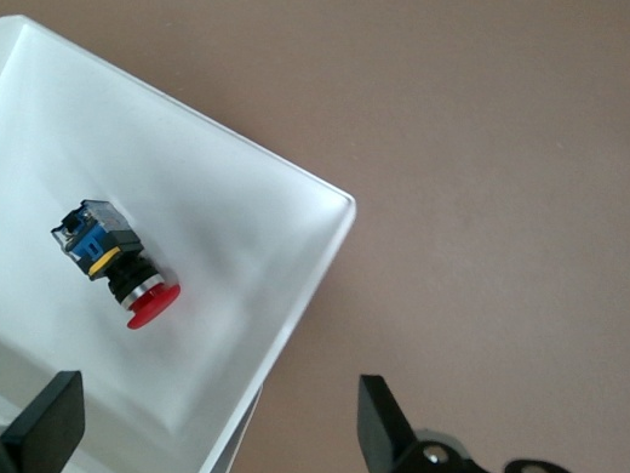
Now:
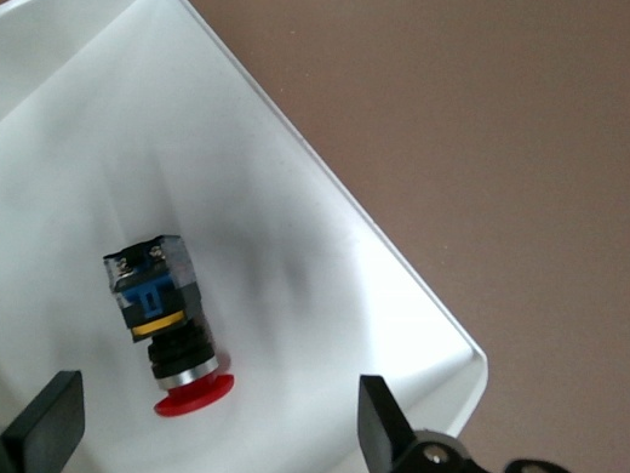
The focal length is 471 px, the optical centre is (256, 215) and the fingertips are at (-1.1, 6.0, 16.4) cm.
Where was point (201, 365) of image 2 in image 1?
[147, 281]
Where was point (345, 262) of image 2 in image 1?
[234, 172]
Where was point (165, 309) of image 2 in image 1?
[104, 250]
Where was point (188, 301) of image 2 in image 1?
[121, 239]
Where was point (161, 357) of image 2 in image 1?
[116, 285]
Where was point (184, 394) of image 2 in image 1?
[144, 307]
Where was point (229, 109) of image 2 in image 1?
[109, 96]
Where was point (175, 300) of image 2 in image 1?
[109, 241]
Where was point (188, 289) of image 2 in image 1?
[121, 232]
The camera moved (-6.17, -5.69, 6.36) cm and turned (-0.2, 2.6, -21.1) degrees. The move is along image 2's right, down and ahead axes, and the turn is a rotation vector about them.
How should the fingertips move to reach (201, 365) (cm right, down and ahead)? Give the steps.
In image 1: (147, 281)
Lens distortion: small
With the camera's turn undone = (147, 281) rotated by (0.2, -2.6, 21.1) degrees = (108, 232)
Parallax in y = 232 - 365 = -133 px
Pixels from centre = 232 - 215 = 17 px
Depth = (focal length · move down - pixels from centre · move ahead) / parallax = (471 · (-5.69) - 17 · 6.36) / (-133) = (-2679.99 - 108.12) / (-133) = -2788.11 / (-133) = 21.0 cm
Right of the camera = (x - centre x) · depth / focal length = (201 - 256) · 21.0 / 471 = -2.5 cm
Down from the camera = (y - centre y) · depth / focal length = (365 - 215) · 21.0 / 471 = 6.7 cm
Offset = (right, down, depth) - fingertips = (-2.5, 6.7, 21.0) - (-1.1, 6.0, 16.4) = (-1.4, 0.7, 4.6) cm
Between the fingers? no
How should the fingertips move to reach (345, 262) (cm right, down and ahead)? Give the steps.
In image 1: (234, 172)
Lens distortion: small
With the camera's turn undone = (234, 172) rotated by (0.2, -2.6, 21.1) degrees = (230, 161)
Parallax in x = 230 - 345 = -115 px
Pixels from centre = 230 - 256 = -26 px
Depth = (focal length · move right - pixels from centre · move ahead) / parallax = (471 · (-6.17) - (-26) · 6.36) / (-115) = (-2906.07 - (-165.36)) / (-115) = -2740.71 / (-115) = 23.8 cm
Right of the camera = (x - centre x) · depth / focal length = (345 - 256) · 23.8 / 471 = 4.5 cm
Down from the camera = (y - centre y) · depth / focal length = (262 - 215) · 23.8 / 471 = 2.4 cm
Offset = (right, down, depth) - fingertips = (4.5, 2.4, 23.8) - (-1.1, 6.0, 16.4) = (5.6, -3.6, 7.4) cm
Between the fingers? no
